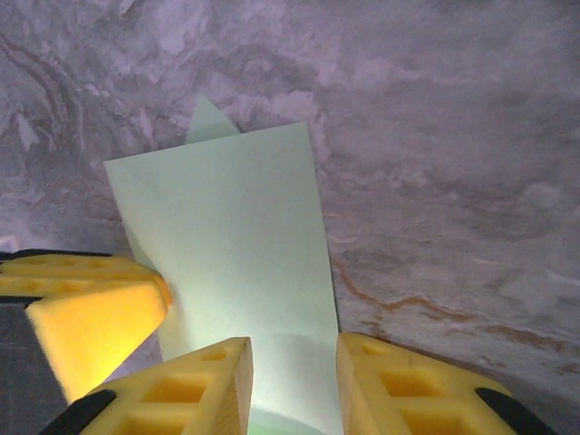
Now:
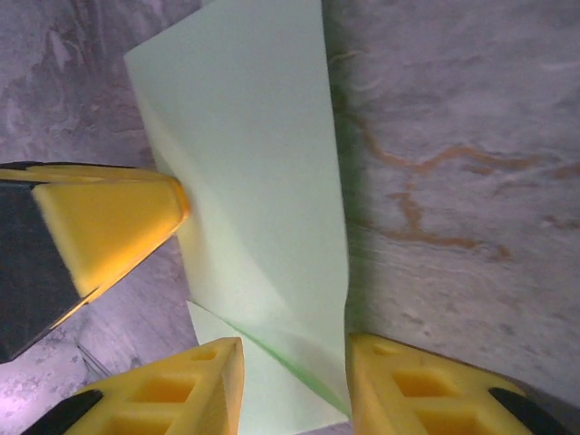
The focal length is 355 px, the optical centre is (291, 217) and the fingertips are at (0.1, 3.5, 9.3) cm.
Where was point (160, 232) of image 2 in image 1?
[145, 332]
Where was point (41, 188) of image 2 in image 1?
[35, 305]
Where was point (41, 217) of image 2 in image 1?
[34, 335]
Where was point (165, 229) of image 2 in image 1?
[149, 328]
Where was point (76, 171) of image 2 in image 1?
[57, 269]
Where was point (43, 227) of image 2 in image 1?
[35, 343]
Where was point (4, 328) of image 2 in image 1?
out of view
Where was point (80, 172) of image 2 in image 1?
[61, 270]
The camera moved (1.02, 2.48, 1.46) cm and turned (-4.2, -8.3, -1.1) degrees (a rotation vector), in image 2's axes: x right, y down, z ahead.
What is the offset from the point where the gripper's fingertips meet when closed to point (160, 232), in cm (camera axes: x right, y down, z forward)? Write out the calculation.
In image 1: (145, 332)
Lens distortion: small
Corrected for the turn = (145, 332) rotated by (4.2, 8.3, 1.1) degrees = (203, 297)
Disparity in y = 297 - 232 = 65 px
Pixels from centre = 297 - 217 = 80 px
Depth = (focal length * move down - pixels from centre * move ahead) / disparity = (355 * 2.48 - 80 * 1.46) / 65 = (880.4 - 116.8) / 65 = 763.6 / 65 = 11.7 cm
Right of the camera = (x - centre x) * depth / focal length = (160 - 291) * 11.7 / 355 = -4.3 cm
Down from the camera = (y - centre y) * depth / focal length = (232 - 217) * 11.7 / 355 = 0.5 cm
Offset = (right, down, depth) - fingertips = (-4.3, 0.5, 11.7) - (0.1, 3.5, 9.3) = (-4.4, -3.0, 2.4) cm
Between the fingers? no
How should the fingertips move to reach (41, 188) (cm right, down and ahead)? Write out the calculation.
In image 1: (35, 305)
Lens distortion: small
Corrected for the turn = (35, 305) rotated by (4.2, 8.3, 1.1) degrees = (108, 268)
Disparity in y = 268 - 188 = 80 px
Pixels from centre = 268 - 217 = 51 px
Depth = (focal length * move down - pixels from centre * move ahead) / disparity = (355 * 2.48 - 51 * 1.46) / 80 = (880.4 - 74.46) / 80 = 805.94 / 80 = 10.1 cm
Right of the camera = (x - centre x) * depth / focal length = (41 - 291) * 10.1 / 355 = -7.1 cm
Down from the camera = (y - centre y) * depth / focal length = (188 - 217) * 10.1 / 355 = -0.8 cm
Offset = (right, down, depth) - fingertips = (-7.1, -0.8, 10.1) - (0.1, 3.5, 9.3) = (-7.2, -4.3, 0.8) cm
Between the fingers? no
